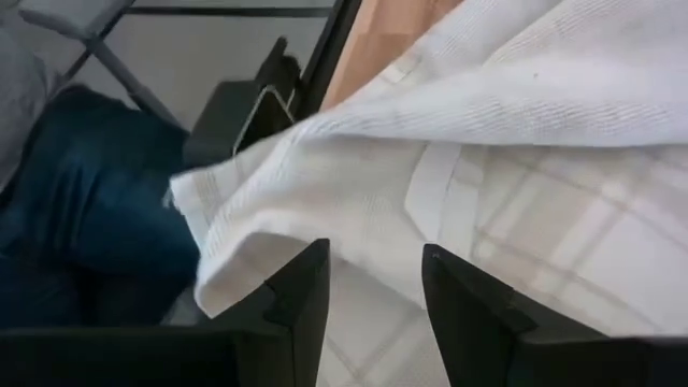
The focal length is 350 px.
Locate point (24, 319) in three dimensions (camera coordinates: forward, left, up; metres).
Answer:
(0.420, 0.390, -0.150)

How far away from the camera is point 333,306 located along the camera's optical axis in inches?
5.86

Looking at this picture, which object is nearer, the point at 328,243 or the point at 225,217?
the point at 328,243

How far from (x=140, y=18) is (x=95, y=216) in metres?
2.02

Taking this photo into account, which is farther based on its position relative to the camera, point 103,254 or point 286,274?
point 103,254

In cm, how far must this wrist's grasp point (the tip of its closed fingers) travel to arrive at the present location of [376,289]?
4.5

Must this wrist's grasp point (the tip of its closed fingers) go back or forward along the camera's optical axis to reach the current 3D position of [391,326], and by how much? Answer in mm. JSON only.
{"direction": "forward", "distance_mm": 32}

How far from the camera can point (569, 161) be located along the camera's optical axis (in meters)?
0.16

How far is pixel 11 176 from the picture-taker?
41.6cm

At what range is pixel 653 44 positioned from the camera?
0.17 meters

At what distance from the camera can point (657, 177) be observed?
145 mm

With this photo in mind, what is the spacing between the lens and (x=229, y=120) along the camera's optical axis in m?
0.14

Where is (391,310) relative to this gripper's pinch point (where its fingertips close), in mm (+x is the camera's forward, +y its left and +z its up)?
(34, -8, -28)

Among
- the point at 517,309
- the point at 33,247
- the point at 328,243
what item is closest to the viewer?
the point at 517,309

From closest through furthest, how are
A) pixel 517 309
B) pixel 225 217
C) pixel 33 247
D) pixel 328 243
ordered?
1. pixel 517 309
2. pixel 328 243
3. pixel 225 217
4. pixel 33 247

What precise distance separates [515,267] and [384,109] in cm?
8.3

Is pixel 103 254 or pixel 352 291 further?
pixel 103 254

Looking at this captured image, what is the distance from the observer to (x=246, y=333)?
0.04m

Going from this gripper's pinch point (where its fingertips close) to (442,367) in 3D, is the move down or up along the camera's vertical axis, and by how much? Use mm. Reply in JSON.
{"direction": "down", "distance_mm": 45}

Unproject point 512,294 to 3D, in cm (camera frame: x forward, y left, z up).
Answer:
(7.3, -3.5, -2.0)

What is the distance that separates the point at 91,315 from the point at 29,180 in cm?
20.8

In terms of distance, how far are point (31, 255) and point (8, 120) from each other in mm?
168

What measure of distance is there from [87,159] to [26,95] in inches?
4.72

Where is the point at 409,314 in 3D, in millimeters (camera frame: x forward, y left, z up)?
(141, -26, -48)

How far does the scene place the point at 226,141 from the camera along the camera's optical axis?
138 millimetres

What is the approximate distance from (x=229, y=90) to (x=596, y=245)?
16.5cm

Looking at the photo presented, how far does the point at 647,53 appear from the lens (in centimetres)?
16.6
